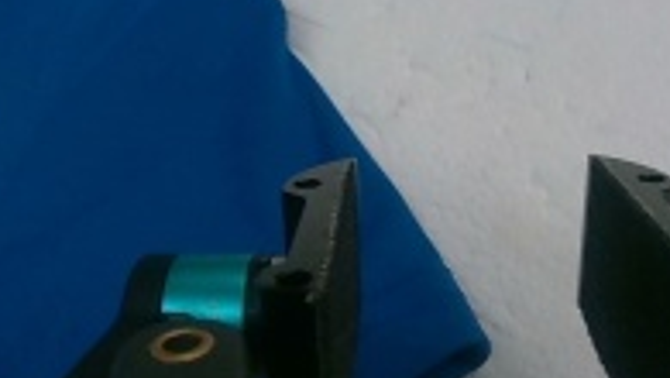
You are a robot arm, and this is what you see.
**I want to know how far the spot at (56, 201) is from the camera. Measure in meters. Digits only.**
0.172

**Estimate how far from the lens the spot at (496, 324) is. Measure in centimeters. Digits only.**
14.0

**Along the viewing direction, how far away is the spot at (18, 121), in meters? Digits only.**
0.189

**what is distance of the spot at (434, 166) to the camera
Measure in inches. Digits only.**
6.4

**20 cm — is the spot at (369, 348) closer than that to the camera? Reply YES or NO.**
YES

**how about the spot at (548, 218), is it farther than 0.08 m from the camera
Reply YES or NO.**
YES

